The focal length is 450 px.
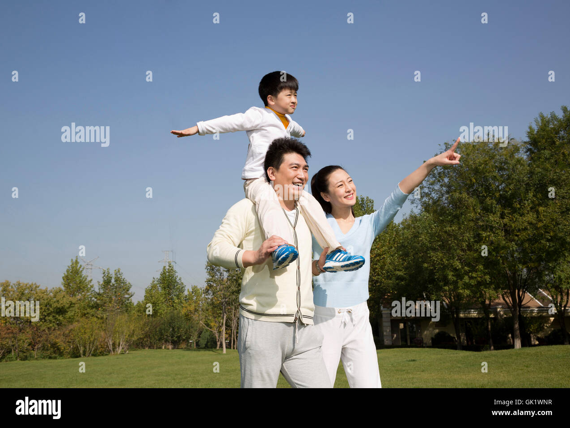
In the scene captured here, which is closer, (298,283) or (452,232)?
(298,283)

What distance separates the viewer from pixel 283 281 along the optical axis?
9.19 feet

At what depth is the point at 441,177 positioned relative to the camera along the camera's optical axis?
1281 inches

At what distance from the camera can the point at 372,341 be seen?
377 cm

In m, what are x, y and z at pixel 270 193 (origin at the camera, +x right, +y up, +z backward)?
(-0.10, 0.15, -3.13)

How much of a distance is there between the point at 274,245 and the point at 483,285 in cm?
2996

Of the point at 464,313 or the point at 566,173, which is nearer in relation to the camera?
the point at 566,173

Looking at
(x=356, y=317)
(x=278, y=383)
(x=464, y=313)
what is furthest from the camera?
(x=464, y=313)

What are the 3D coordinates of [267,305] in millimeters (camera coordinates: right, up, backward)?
(-109, -554, -2717)

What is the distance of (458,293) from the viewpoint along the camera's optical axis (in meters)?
32.1

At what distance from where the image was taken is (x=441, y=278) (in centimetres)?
3126

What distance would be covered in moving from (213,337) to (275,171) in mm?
63854

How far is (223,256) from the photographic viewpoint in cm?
261

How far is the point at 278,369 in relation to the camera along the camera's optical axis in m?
2.73

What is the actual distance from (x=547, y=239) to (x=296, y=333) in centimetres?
2892

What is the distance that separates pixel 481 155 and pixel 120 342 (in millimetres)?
38543

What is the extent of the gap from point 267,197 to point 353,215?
1.53 meters

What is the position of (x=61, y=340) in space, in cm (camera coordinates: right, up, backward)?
(-2165, -1227, -4313)

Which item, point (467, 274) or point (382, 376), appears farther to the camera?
point (467, 274)

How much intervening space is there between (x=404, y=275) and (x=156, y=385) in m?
25.3

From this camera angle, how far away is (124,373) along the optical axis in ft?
79.4

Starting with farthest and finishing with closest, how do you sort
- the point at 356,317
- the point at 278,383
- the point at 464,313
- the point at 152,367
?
the point at 464,313 → the point at 152,367 → the point at 278,383 → the point at 356,317

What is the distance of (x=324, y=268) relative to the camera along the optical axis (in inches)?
124
